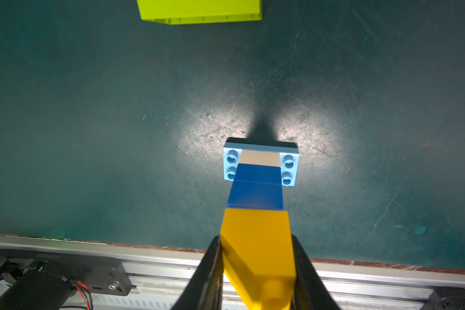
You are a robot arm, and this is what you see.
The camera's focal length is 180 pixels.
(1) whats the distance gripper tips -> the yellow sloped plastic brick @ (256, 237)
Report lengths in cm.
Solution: 1.5
